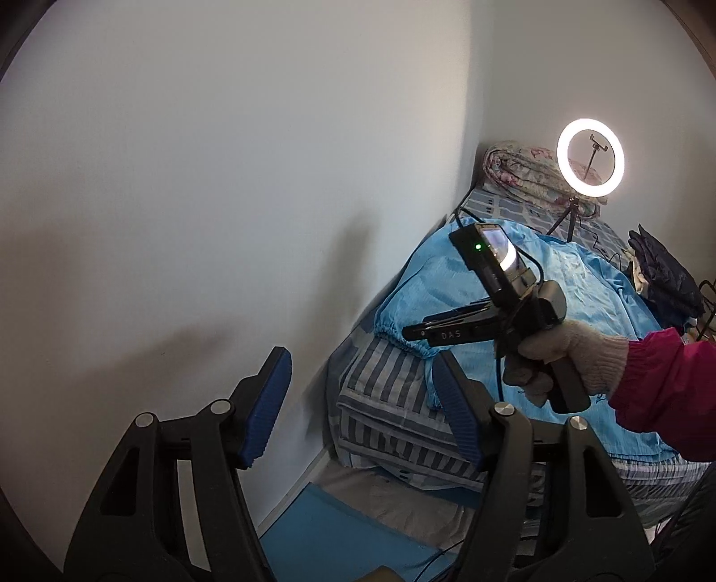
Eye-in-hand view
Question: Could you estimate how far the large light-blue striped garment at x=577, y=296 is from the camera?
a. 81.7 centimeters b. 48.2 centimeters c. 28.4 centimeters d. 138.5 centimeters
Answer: b. 48.2 centimeters

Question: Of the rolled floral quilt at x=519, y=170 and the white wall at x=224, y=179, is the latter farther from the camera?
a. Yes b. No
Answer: b. No

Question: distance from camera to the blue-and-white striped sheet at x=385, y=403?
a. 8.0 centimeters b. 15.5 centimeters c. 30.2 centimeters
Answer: c. 30.2 centimeters

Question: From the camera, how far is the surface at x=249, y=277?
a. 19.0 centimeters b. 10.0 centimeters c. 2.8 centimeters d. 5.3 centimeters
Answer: a. 19.0 centimeters

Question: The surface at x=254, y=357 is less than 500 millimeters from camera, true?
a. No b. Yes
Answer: b. Yes

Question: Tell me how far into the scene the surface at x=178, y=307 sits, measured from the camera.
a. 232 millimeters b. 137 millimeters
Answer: b. 137 millimeters

